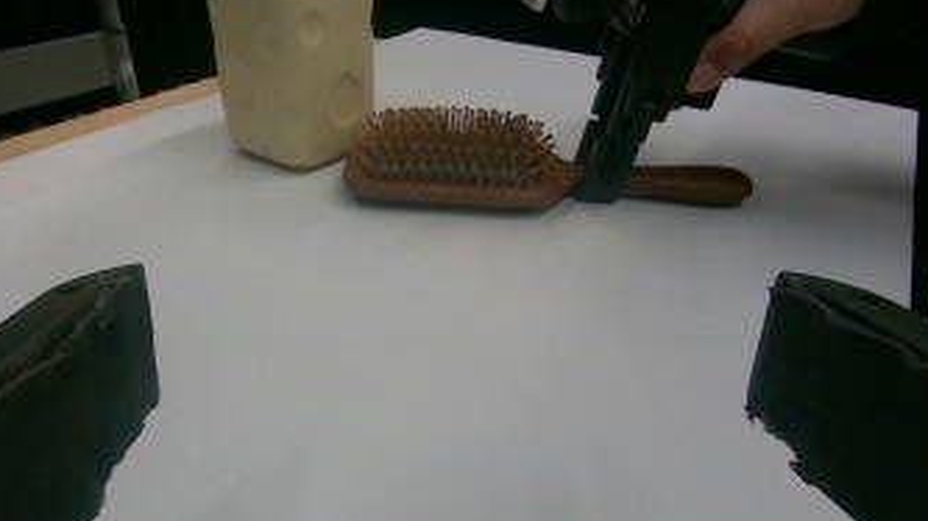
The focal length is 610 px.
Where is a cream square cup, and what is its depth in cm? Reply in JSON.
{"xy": [291, 12], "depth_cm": 33.5}
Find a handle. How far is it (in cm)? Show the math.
Position in the image: (698, 185)
Edge pixels: (628, 185), (751, 185)
Span in the image = 751 − 628 = 123 px
True span ≈ 7.0 cm
Distance = focal length × true span / span in the image = 610 × 7.0 / 123 = 34.7 cm
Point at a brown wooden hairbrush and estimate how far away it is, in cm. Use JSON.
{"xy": [466, 157], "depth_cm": 34.6}
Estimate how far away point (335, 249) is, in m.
0.317
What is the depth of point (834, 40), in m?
0.307
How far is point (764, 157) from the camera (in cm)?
42.2
